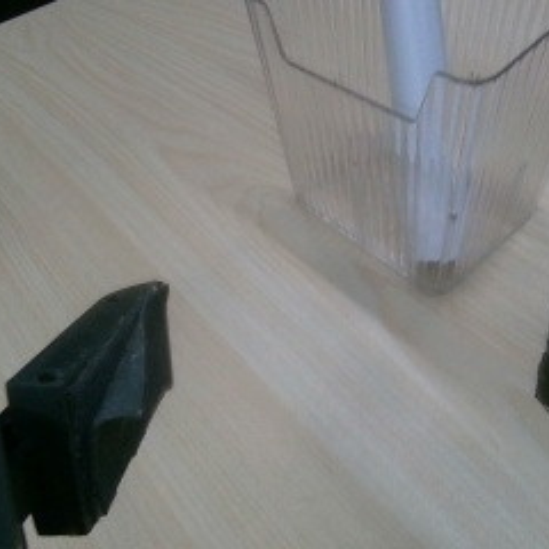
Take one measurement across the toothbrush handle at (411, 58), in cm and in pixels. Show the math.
Real span ≈ 2.2 cm
Opposite edges: (388, 61), (445, 56)
Span in the image = √((445 − 388)² + (61 − 56)²) = 57 px
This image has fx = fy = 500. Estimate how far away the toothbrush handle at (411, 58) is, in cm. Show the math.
Distance from the camera = focal length × real span ÷ span in the image = 500 × 2.2 ÷ 57 = 19.3 cm
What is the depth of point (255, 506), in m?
0.173
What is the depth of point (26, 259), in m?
0.257
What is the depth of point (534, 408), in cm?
18.5
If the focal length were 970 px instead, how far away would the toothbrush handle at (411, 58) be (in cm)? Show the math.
Distance from the camera = focal length × real span ÷ span in the image = 970 × 2.2 ÷ 57 = 37.4 cm
